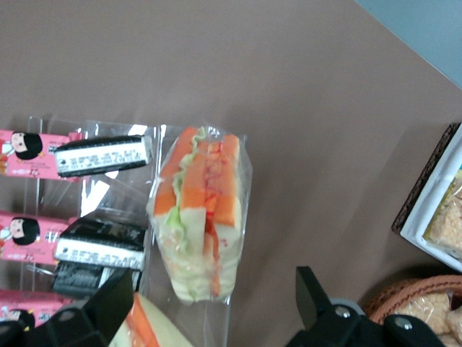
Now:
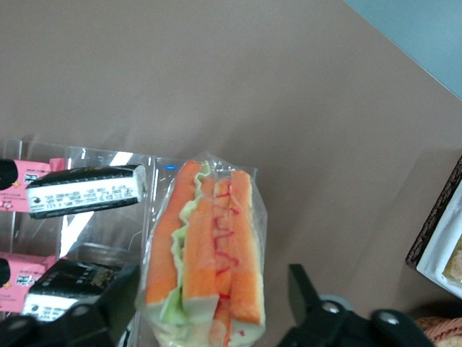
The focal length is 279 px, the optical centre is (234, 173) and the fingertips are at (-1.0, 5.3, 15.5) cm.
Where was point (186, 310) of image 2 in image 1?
[183, 223]
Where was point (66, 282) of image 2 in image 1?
[88, 231]
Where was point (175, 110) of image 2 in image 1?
[177, 89]
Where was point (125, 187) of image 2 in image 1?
[135, 151]
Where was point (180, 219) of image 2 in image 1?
[180, 166]
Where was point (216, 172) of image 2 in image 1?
[211, 135]
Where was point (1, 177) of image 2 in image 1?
[28, 148]
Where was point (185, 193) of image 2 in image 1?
[184, 150]
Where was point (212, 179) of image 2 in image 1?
[207, 141]
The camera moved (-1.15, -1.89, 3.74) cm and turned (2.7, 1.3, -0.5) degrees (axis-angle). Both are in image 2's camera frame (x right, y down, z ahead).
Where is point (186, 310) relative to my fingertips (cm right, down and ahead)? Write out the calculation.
Same point in image 1: (183, 223)
Lens distortion: small
Without the rotation = (183, 223) rotated by (-2.7, -1.3, 0.5) degrees = (175, 236)
Parallax in y = 236 - 310 = -74 px
Pixels from centre = 236 - 173 = 63 px
Depth = (focal length * move down - pixels from centre * move ahead) / parallax = (279 * (-1.89) - 63 * 3.74) / (-74) = (-527.31 - 235.62) / (-74) = -762.93 / (-74) = 10.3 cm
Right of the camera = (x - centre x) * depth / focal length = (186 - 234) * 10.3 / 279 = -1.8 cm
Down from the camera = (y - centre y) * depth / focal length = (310 - 173) * 10.3 / 279 = 5.1 cm
From the fingertips = (right, down, depth) - fingertips = (-1.8, 5.1, 10.3) - (-1.0, 5.3, 15.5) = (-0.8, -0.2, -5.2) cm
Between the fingers? no
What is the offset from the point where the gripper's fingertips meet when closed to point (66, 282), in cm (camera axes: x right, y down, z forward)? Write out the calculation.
Same point in image 1: (88, 231)
Lens distortion: small
Without the rotation = (88, 231) rotated by (-2.7, -1.3, 0.5) degrees = (78, 244)
Parallax in y = 244 - 282 = -38 px
Pixels from centre = 244 - 173 = 71 px
Depth = (focal length * move down - pixels from centre * move ahead) / parallax = (279 * (-1.89) - 71 * 3.74) / (-38) = (-527.31 - 265.54) / (-38) = -792.85 / (-38) = 20.9 cm
Right of the camera = (x - centre x) * depth / focal length = (66 - 234) * 20.9 / 279 = -12.6 cm
Down from the camera = (y - centre y) * depth / focal length = (282 - 173) * 20.9 / 279 = 8.2 cm
From the fingertips = (right, down, depth) - fingertips = (-12.6, 8.2, 20.9) - (-1.0, 5.3, 15.5) = (-11.6, 2.9, 5.4) cm
Between the fingers? no
